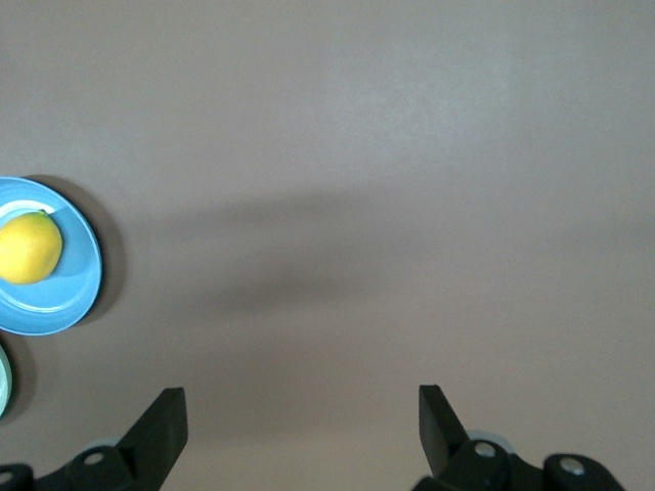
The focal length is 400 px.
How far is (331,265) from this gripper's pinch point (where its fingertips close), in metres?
0.32

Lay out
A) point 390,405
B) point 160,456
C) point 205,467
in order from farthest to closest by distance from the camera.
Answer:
point 205,467 → point 390,405 → point 160,456

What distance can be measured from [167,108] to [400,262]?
323 millimetres

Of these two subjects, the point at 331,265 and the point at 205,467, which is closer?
the point at 331,265

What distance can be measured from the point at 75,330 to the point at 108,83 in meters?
0.32

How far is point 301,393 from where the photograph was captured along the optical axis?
52.3 cm

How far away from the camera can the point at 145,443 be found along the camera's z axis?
115 millimetres

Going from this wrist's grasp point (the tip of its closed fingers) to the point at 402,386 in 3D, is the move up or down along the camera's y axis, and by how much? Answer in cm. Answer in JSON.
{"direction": "down", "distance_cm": 12.1}

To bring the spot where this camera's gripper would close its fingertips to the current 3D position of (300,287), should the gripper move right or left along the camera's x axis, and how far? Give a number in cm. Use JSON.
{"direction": "left", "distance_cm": 2.5}

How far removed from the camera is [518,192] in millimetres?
448

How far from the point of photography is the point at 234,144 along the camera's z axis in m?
0.45

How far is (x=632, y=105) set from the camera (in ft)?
1.38

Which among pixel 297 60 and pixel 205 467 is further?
pixel 205 467

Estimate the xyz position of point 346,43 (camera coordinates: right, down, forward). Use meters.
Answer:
(0.018, -0.219, 0.422)

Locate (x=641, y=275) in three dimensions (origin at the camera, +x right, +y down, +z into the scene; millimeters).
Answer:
(368, 34, 463)

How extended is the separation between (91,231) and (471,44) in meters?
0.48

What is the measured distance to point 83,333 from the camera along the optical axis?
0.52m

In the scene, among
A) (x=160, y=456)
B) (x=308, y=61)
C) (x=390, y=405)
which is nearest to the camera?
(x=160, y=456)

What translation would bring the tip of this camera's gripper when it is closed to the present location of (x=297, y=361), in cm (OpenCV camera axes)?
(-3.1, 8.9, 34.9)

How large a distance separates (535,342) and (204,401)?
438 mm

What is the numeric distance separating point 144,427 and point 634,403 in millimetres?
604

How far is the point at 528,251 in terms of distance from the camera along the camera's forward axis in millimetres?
463

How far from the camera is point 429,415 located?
0.13 meters

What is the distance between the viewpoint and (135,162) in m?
0.46

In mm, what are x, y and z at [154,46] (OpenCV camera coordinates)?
(-194, -222, 433)

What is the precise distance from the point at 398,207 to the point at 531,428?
1.134 feet
